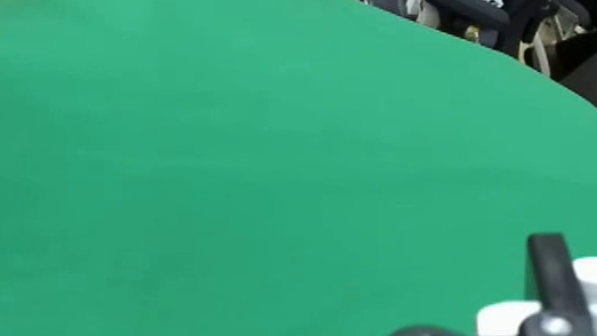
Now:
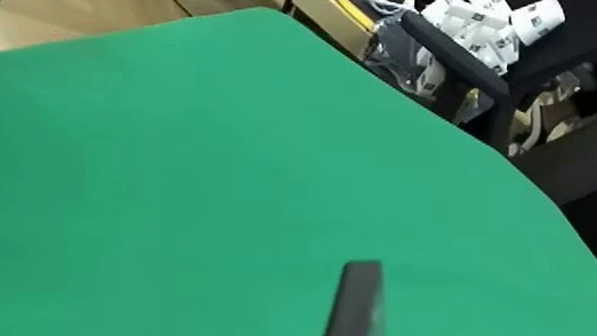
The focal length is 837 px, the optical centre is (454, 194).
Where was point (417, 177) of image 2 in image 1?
[430, 89]
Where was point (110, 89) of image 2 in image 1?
[63, 36]
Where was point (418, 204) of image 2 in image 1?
[437, 113]
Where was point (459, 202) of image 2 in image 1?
[482, 107]
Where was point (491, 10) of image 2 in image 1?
out of view
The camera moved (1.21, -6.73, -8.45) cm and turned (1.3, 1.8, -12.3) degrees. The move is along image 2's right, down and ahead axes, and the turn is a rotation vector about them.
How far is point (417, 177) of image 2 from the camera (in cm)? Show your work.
Match in image 1: (430, 89)
Lens distortion: small
Without the rotation = (430, 89) rotated by (-1.3, -1.8, 12.3) degrees = (425, 102)
Disparity in y = 102 - 177 = -75 px
Pixels from centre = 102 - 194 = -92 px
Depth = (focal length × move down - pixels from centre × move ahead) / disparity = (837 × (-6.73) - (-92) × (-8.45)) / (-75) = (-5633.01 - 777.4) / (-75) = -6410.41 / (-75) = 85.5 cm
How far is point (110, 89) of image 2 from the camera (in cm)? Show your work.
Match in image 1: (63, 36)
Lens distortion: small
Without the rotation = (63, 36) rotated by (-1.3, -1.8, 12.3) degrees = (74, -30)
Disparity in y = -30 - 89 = -119 px
Pixels from centre = -30 - 194 = -224 px
Depth = (focal length × move down - pixels from centre × move ahead) / disparity = (837 × (-6.73) - (-224) × (-8.45)) / (-119) = (-5633.01 - 1892.8) / (-119) = -7525.81 / (-119) = 63.2 cm
